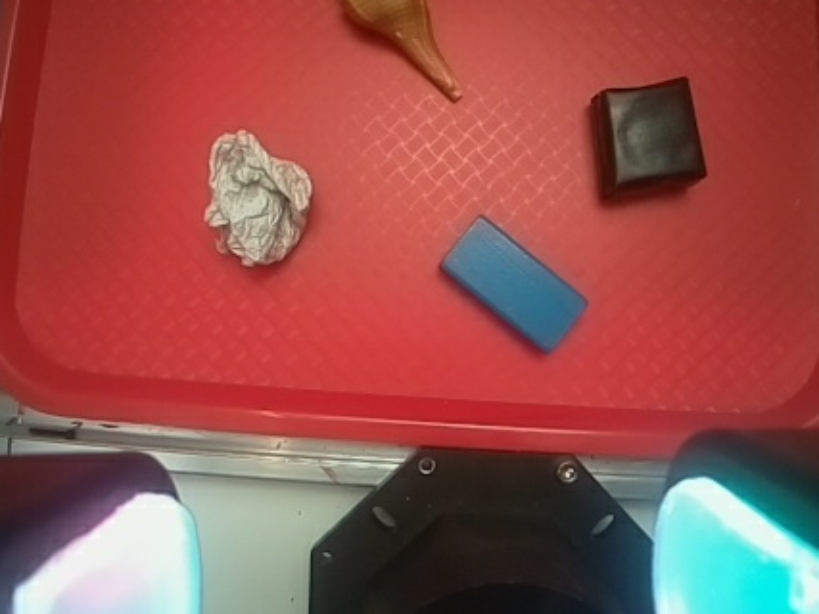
How much is the distance from the red tray at (54, 346) to the white paper at (259, 196)? Round it.
0.13 m

For my lab report, what is the width of the white paper? Round it.
0.04 m

